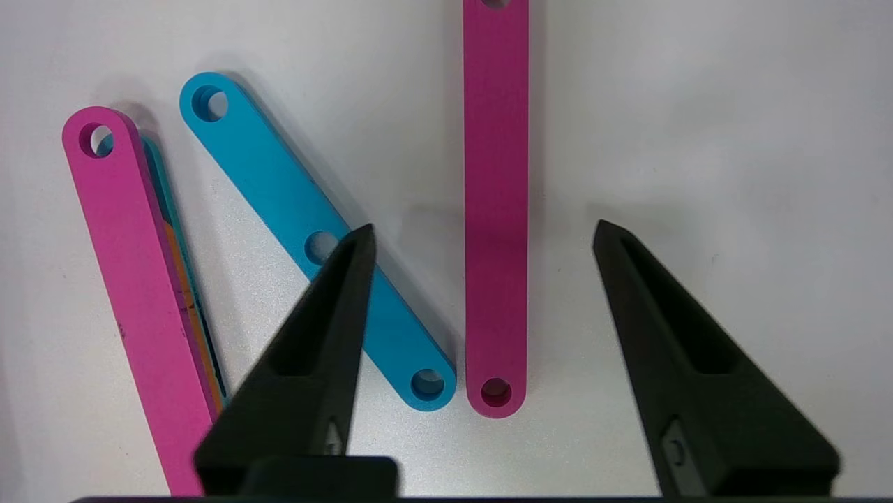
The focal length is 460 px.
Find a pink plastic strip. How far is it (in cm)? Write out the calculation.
Location: (494, 270)
Edge pixels: (464, 208), (527, 208)
Apparent span = 527 − 464 = 63 px
Actual span ≈ 1.8 cm
Distance from the camera = focal length × actual span ÷ apparent span = 460 × 1.8 ÷ 63 = 13.1 cm
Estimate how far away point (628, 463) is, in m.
0.14
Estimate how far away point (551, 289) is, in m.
0.14
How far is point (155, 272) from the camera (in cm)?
12.8
